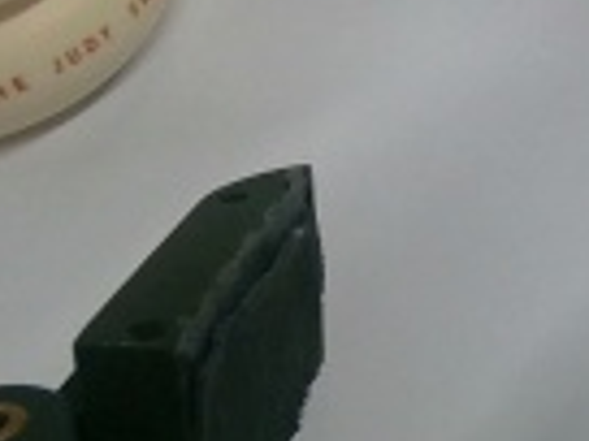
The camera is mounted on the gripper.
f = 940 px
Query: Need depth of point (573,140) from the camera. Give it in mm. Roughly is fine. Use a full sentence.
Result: From the lens, point (573,140) is about 207 mm away.
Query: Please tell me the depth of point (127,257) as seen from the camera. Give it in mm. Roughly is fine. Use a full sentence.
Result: In camera coordinates, point (127,257) has a depth of 199 mm.
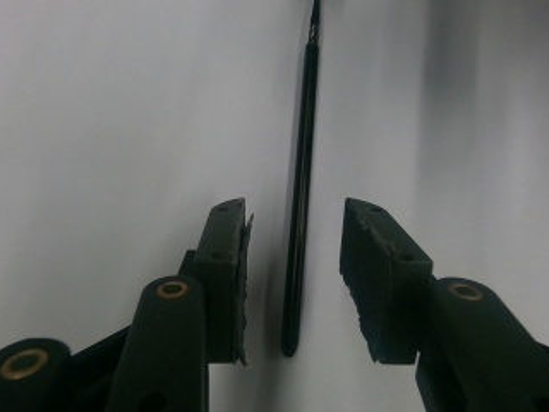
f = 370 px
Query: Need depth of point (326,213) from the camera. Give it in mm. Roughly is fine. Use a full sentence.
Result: From the lens, point (326,213) is about 134 mm away.
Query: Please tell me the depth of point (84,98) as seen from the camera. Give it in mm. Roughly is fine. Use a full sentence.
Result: In camera coordinates, point (84,98) has a depth of 133 mm.
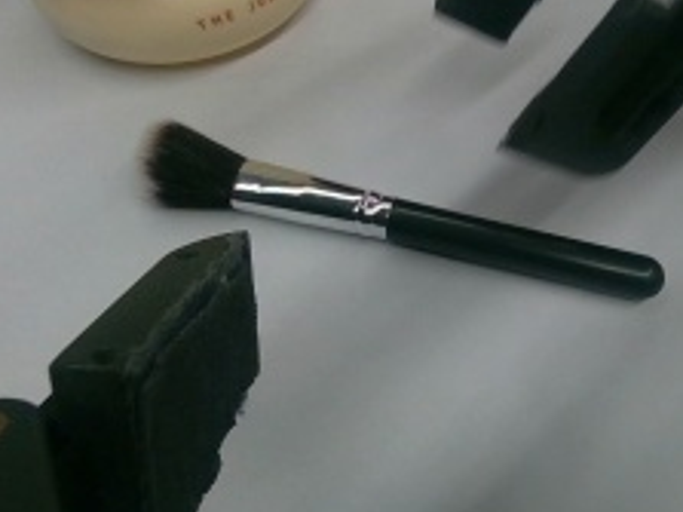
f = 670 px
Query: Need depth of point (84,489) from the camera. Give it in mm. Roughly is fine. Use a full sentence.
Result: From the lens, point (84,489) is about 73 mm away.
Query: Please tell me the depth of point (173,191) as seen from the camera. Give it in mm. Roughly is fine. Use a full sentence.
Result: In camera coordinates, point (173,191) has a depth of 197 mm.
